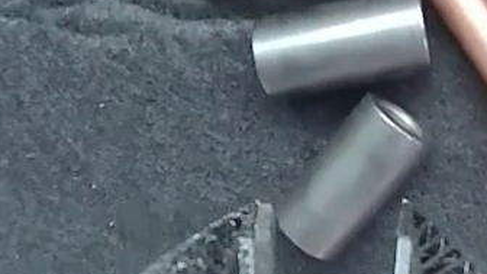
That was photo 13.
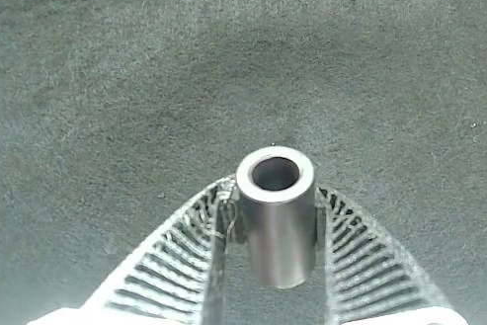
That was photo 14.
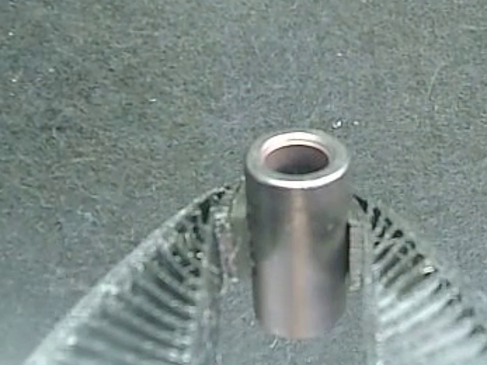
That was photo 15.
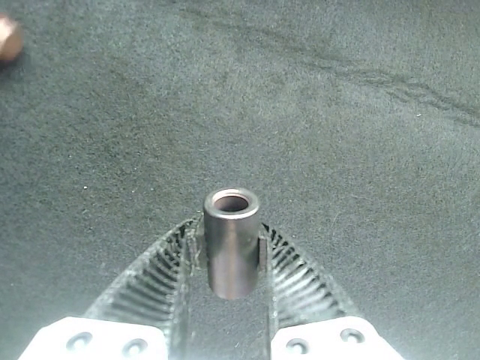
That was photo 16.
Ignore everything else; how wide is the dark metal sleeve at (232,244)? 2.1 centimeters.
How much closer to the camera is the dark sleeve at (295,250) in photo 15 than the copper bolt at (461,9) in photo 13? 2.2 centimeters.
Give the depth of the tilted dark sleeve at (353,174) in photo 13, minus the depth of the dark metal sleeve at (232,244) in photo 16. 2.9 centimeters.
